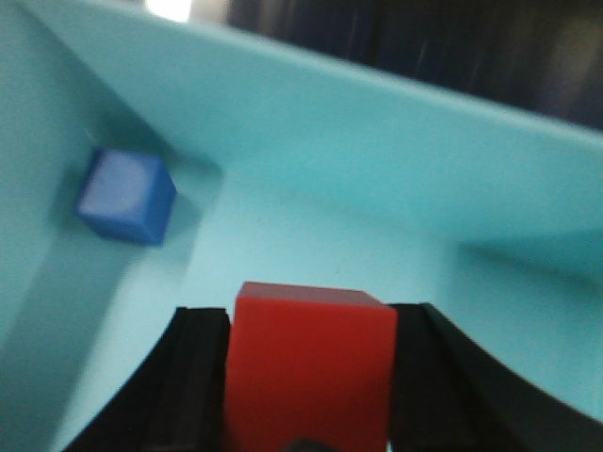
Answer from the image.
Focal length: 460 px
### If the left half of the photo were blacked out, could you still see the small blue cube near (128, 190)?
[A] no
[B] yes
A

### Would the claim 'the small blue cube near (128, 190) sits to the left of the red cube near (311, 360) from the camera's view' be a mistake?
[A] yes
[B] no
B

### If rows were numbered upward starting from the bottom edge, which of the red cube near (311, 360) or the small blue cube near (128, 190) would be in a lower-numbered row?
[A] the small blue cube
[B] the red cube
B

